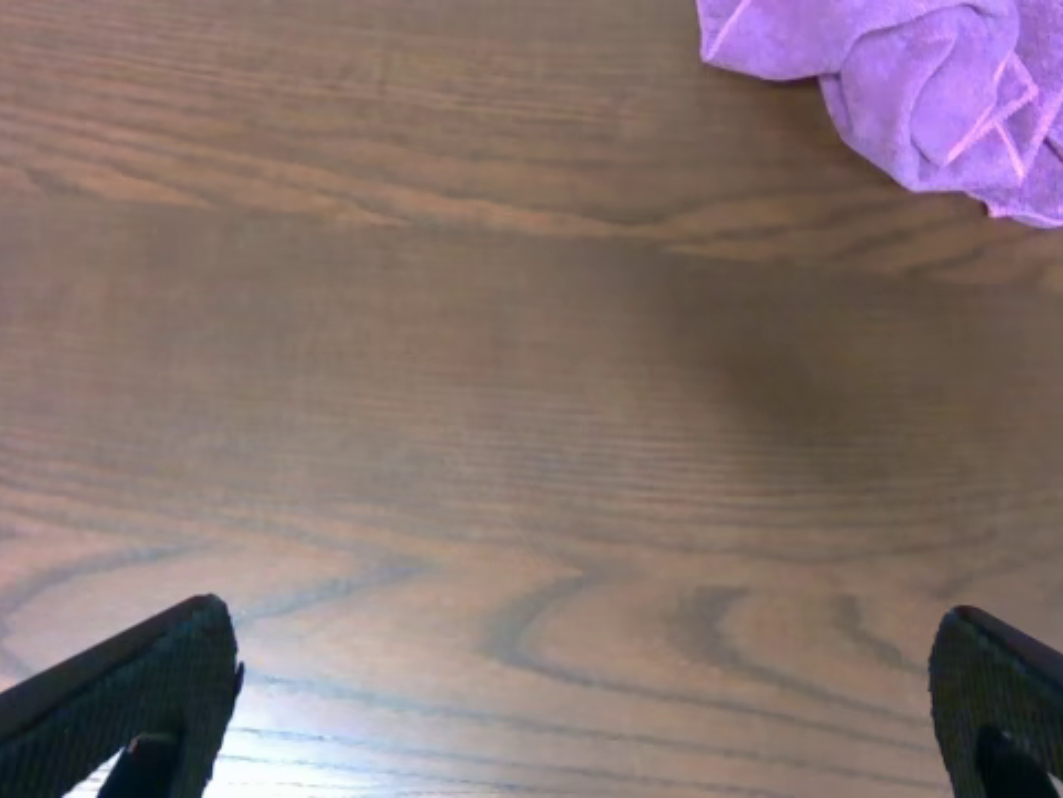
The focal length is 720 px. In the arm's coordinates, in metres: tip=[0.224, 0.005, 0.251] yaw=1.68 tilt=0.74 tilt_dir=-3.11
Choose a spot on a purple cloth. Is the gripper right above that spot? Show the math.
Purple cloth: pixel (1033, 103)
Spot straight below the gripper: (536, 635)
Gap right in the image ≈ 0.271 m
Gap up in the image ≈ 0.287 m
Image right, in the arm's axes = (cos(yaw), sin(yaw)) = (cos(1.68), sin(1.68)) = (-0.109, 0.994)
Image up, in the arm's axes = (-sin(yaw), cos(yaw)) = (-0.994, -0.109)
Move = gap right × image right + gap up × image up = 0.271 × (-0.109, 0.994) + 0.287 × (-0.994, -0.109) = (-0.315, 0.238) m
New position = tip + move = (0.224, 0.005) + (-0.315, 0.238) = (-0.091, 0.243) m
Distance to move = √((-0.315)² + 0.238²) = 0.395 m
Lined up (within 0.02 m)? 0.395 ≥ 0.02, so no
